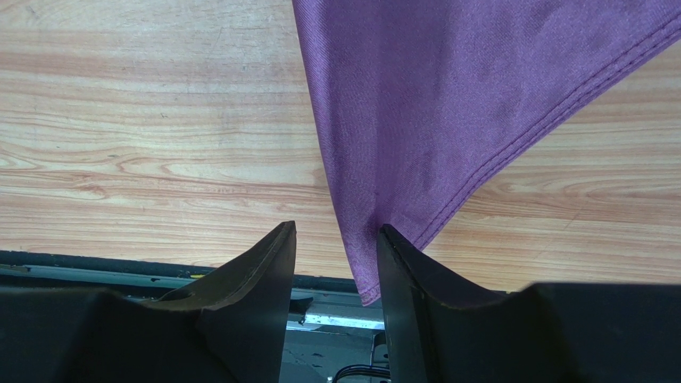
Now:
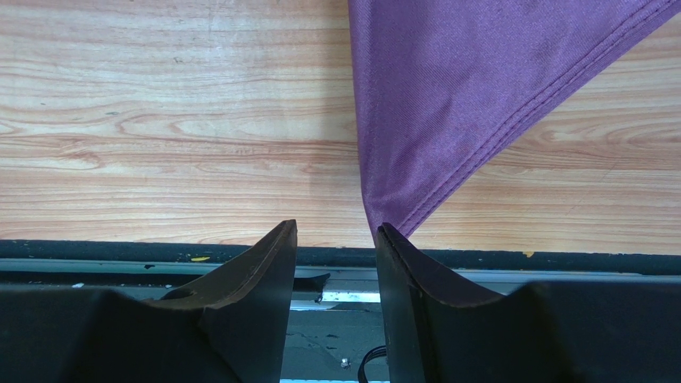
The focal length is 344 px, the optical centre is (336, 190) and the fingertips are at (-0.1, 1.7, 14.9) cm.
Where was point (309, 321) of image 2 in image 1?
[296, 339]
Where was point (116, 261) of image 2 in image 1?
[127, 273]
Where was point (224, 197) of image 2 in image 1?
[211, 228]
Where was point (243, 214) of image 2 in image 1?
[228, 243]
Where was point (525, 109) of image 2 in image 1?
[490, 164]
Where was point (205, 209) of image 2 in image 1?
[195, 237]
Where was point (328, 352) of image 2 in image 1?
[314, 370]
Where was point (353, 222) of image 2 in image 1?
[329, 255]
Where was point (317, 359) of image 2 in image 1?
[305, 375]
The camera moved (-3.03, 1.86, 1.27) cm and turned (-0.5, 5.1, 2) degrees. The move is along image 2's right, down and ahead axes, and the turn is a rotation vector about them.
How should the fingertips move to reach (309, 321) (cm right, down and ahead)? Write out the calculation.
In image 1: (296, 339)
Lens distortion: small
With the camera's turn undone = (296, 339) rotated by (0.5, -5.1, -2) degrees = (270, 339)
Disparity in x = 270 - 309 = -39 px
Pixels from centre = 270 - 336 = -66 px
Depth = (focal length * move right - pixels from centre * move ahead) / disparity = (344 * (-3.03) - (-66) * 1.27) / (-39) = (-1042.32 - (-83.82)) / (-39) = -958.5 / (-39) = 24.6 cm
Right of the camera = (x - centre x) * depth / focal length = (309 - 336) * 24.6 / 344 = -1.9 cm
Down from the camera = (y - centre y) * depth / focal length = (321 - 190) * 24.6 / 344 = 9.4 cm
From the fingertips = (right, down, depth) - fingertips = (-1.9, 9.4, 24.6) - (-0.1, 1.7, 14.9) = (-1.8, 7.7, 9.7) cm
Between the fingers? no
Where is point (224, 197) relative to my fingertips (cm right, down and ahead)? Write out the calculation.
In image 1: (211, 228)
Lens distortion: small
With the camera's turn undone = (211, 228) rotated by (0.5, -5.1, -2) degrees = (177, 231)
Disparity in x = 177 - 224 = -47 px
Pixels from centre = 177 - 336 = -159 px
Depth = (focal length * move right - pixels from centre * move ahead) / disparity = (344 * (-3.03) - (-159) * 1.27) / (-47) = (-1042.32 - (-201.93)) / (-47) = -840.39 / (-47) = 17.9 cm
Right of the camera = (x - centre x) * depth / focal length = (224 - 336) * 17.9 / 344 = -5.8 cm
Down from the camera = (y - centre y) * depth / focal length = (197 - 190) * 17.9 / 344 = 0.4 cm
From the fingertips = (right, down, depth) - fingertips = (-5.8, 0.4, 17.9) - (-0.1, 1.7, 14.9) = (-5.7, -1.3, 3.0) cm
Between the fingers? no
